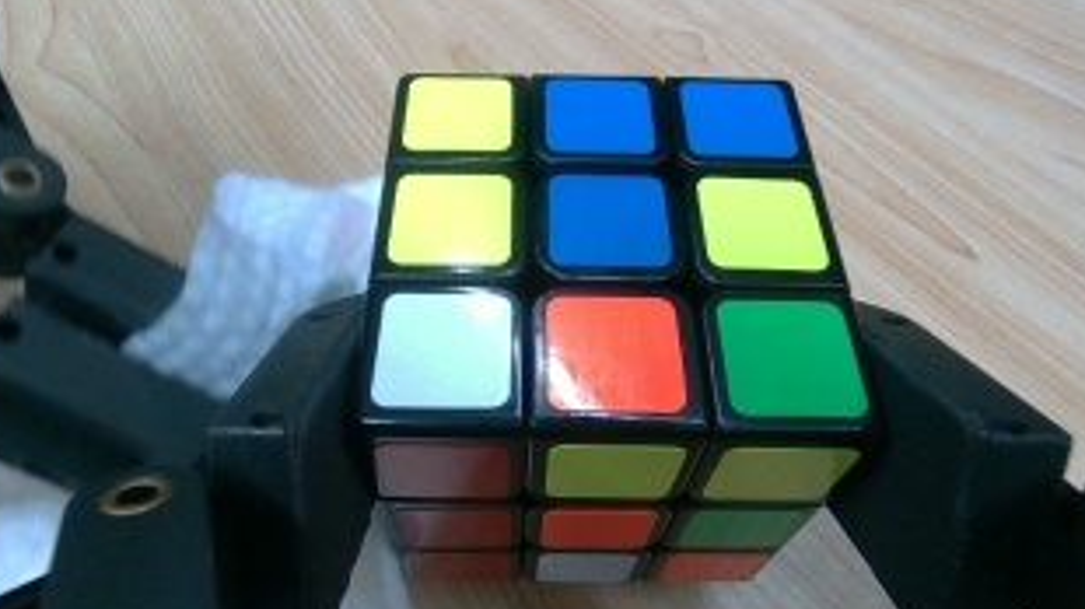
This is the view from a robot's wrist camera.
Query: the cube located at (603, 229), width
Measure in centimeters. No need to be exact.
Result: about 5 centimeters
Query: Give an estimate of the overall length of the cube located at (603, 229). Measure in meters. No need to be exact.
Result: about 0.07 meters
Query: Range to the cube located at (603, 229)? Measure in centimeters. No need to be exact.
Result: about 8 centimeters
